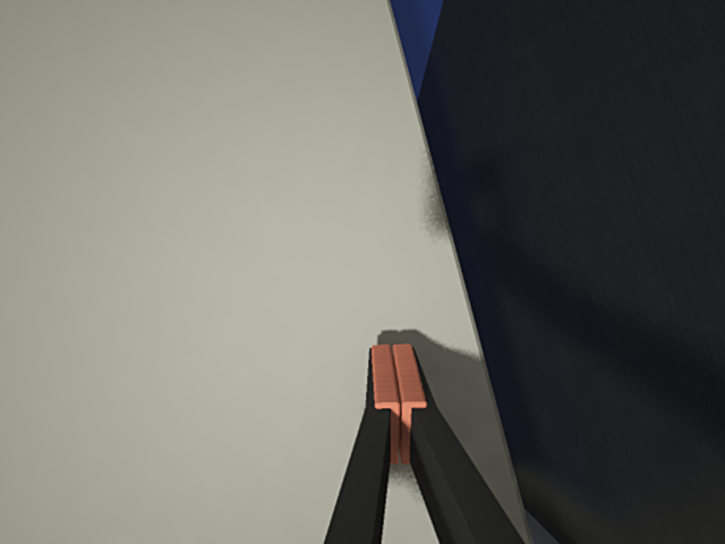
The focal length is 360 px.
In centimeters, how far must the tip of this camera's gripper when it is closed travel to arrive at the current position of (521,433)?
79.2

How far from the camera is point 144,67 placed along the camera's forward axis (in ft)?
0.52

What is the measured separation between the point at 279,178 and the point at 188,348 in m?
0.08

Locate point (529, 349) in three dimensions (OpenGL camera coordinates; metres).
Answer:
(0.309, -0.143, -0.662)

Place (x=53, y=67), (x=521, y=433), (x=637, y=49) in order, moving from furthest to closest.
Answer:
(x=521, y=433)
(x=637, y=49)
(x=53, y=67)

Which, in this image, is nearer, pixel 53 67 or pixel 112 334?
pixel 112 334

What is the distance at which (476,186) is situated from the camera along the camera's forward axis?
0.75m

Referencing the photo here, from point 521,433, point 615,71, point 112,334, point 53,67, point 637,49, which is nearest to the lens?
point 112,334

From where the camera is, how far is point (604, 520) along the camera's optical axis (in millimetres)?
537

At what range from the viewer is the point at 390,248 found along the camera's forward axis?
0.14 metres

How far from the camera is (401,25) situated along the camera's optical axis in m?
1.23

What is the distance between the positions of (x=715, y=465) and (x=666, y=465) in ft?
0.22

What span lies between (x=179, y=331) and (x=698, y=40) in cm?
41.7

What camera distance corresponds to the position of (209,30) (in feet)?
0.53

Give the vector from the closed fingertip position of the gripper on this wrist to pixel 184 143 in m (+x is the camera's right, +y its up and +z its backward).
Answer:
(-0.086, 0.090, -0.022)

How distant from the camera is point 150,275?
140 mm

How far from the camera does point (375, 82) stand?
15.8cm

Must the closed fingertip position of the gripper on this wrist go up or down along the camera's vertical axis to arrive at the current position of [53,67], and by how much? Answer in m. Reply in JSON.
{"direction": "up", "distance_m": 0.125}

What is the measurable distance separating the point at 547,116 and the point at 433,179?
16.88 inches

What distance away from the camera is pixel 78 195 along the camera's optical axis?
0.15m

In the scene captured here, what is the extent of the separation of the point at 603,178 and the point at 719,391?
0.767ft

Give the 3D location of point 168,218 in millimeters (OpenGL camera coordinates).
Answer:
(-79, 22, -145)

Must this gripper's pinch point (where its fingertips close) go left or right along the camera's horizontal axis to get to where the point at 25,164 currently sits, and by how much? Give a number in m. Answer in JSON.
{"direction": "left", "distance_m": 0.149}

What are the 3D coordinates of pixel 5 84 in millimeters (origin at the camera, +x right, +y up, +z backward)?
(-154, 81, -154)

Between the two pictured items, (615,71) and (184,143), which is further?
(615,71)

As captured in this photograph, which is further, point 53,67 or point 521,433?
point 521,433

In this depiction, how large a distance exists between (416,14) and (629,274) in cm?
122.9
